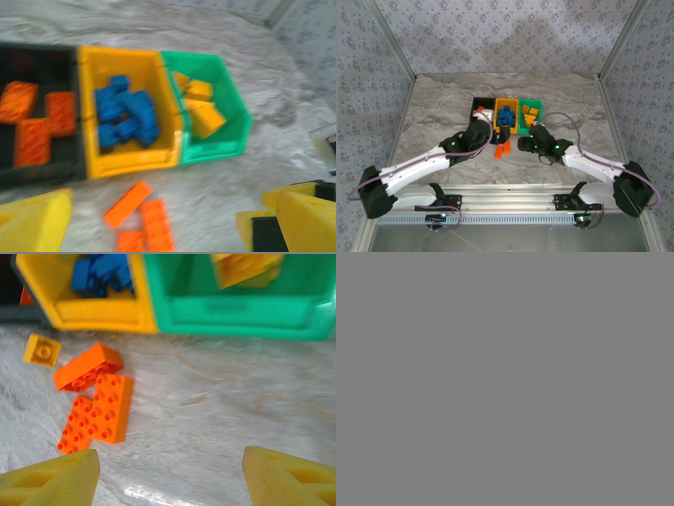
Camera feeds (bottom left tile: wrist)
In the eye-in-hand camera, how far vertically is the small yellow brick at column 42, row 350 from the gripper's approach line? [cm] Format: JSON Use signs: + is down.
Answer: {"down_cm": -0.3}
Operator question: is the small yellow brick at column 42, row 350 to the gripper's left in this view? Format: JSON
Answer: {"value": true}
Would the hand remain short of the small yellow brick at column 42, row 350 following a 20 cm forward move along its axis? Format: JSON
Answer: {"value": false}
